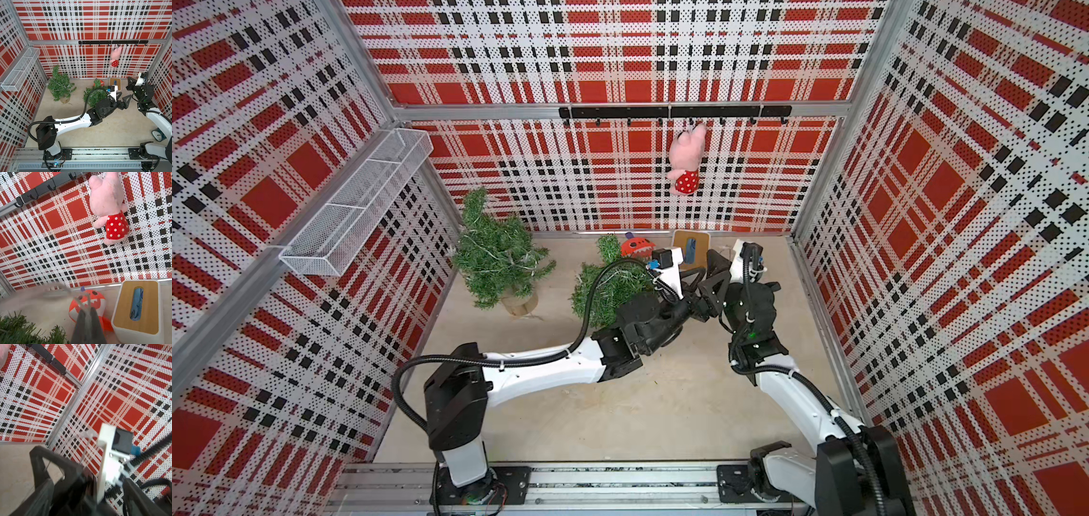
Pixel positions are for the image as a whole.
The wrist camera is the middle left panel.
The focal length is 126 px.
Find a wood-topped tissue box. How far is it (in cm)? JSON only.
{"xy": [137, 306], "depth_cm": 37.3}
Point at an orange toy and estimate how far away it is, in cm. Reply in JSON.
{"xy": [97, 301], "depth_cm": 41.9}
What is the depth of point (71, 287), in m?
0.71
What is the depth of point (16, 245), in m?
0.67
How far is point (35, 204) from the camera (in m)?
0.53
